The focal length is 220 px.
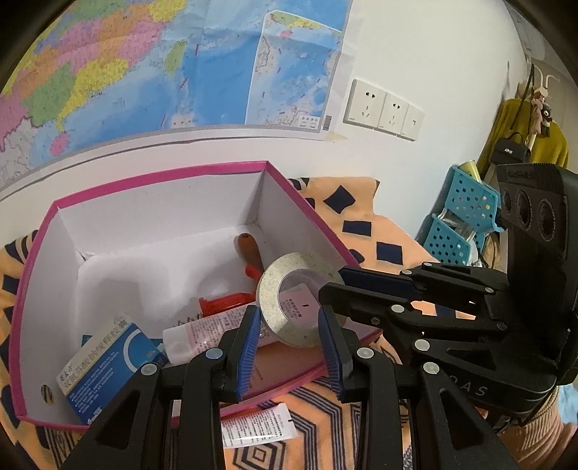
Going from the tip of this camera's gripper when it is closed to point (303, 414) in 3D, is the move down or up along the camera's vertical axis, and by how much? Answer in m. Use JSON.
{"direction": "down", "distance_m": 0.114}

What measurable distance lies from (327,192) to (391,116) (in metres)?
0.223

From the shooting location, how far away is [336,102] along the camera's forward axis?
0.991ft

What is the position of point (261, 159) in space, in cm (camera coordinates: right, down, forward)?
(-4.5, -14.8, 32.4)

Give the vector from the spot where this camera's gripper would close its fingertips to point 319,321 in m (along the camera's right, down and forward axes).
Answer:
(0.016, 0.001, -0.017)

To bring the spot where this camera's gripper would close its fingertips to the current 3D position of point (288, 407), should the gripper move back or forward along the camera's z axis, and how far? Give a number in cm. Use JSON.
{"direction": "forward", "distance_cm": 4.1}

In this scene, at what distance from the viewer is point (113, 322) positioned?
14.2 centimetres

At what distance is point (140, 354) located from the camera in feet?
0.442

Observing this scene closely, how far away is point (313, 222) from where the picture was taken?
8.30 inches

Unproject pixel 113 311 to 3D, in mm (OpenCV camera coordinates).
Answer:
(-201, 65, 188)

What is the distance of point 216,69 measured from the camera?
7.70 inches

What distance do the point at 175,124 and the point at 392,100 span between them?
1.290ft

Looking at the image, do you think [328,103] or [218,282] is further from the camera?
[328,103]

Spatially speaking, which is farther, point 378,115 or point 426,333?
point 378,115

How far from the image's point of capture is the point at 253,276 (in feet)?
0.802

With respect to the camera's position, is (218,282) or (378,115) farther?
(378,115)

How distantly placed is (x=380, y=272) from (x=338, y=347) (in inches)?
2.91

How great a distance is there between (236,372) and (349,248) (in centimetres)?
31.2

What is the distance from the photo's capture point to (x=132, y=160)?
222 millimetres

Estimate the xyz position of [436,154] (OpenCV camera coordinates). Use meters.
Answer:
(0.442, -0.303, 0.515)

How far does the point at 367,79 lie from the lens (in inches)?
11.18

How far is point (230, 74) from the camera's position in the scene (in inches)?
8.20

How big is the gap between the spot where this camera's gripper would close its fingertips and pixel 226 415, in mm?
115

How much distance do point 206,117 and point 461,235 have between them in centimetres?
86.8

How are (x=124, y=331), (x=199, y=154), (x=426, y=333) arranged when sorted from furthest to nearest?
1. (x=199, y=154)
2. (x=124, y=331)
3. (x=426, y=333)

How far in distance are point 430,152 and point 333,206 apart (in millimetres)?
386

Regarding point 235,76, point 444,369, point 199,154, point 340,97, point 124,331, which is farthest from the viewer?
point 340,97
